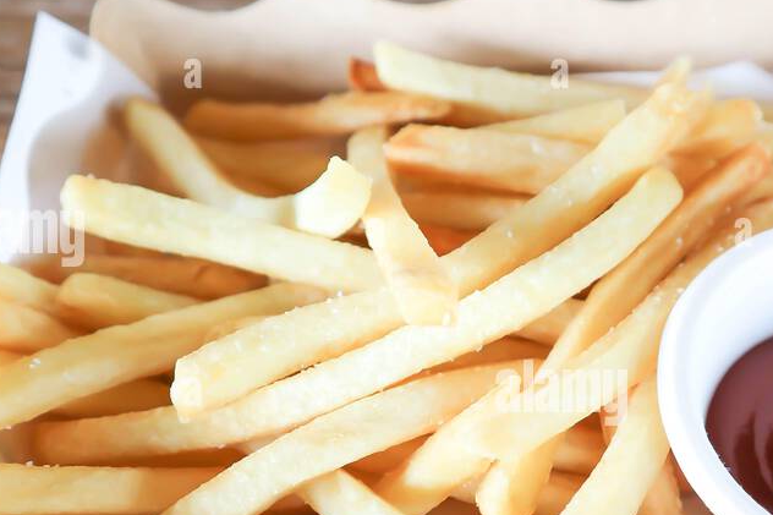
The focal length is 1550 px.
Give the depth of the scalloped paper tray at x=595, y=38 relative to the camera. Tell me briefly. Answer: The scalloped paper tray at x=595, y=38 sits 28.4 cm from the camera.
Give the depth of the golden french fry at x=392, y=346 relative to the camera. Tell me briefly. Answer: The golden french fry at x=392, y=346 sits 22.4 cm from the camera.
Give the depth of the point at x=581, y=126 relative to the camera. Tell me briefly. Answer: The point at x=581, y=126 sits 25.2 cm from the camera.
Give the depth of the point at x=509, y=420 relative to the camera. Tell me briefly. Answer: The point at x=509, y=420 sits 21.8 cm from the camera.
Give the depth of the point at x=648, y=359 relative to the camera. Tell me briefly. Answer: The point at x=648, y=359 sits 23.4 cm from the camera.
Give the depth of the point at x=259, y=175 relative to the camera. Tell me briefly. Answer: The point at x=259, y=175 sits 27.3 cm from the camera.
